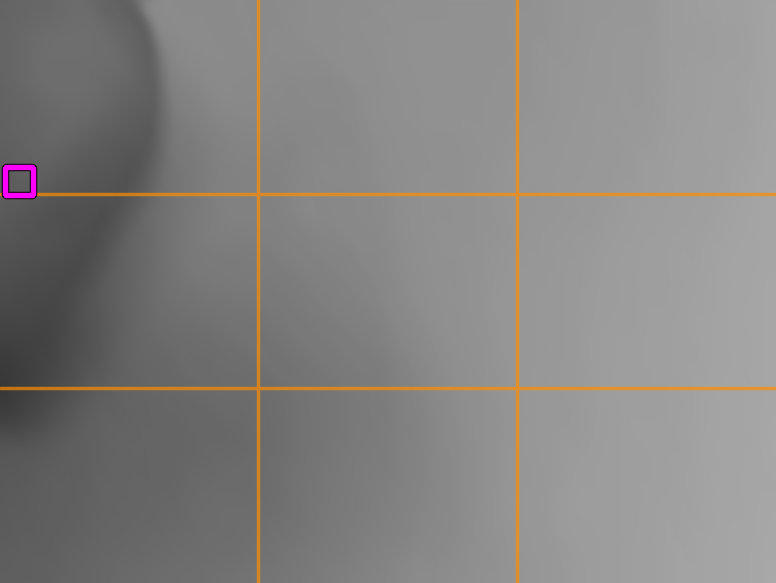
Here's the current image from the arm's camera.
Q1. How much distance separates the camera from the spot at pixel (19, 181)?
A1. roughly 11.2 in

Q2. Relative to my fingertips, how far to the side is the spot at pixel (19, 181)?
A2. 3.1 in to the left

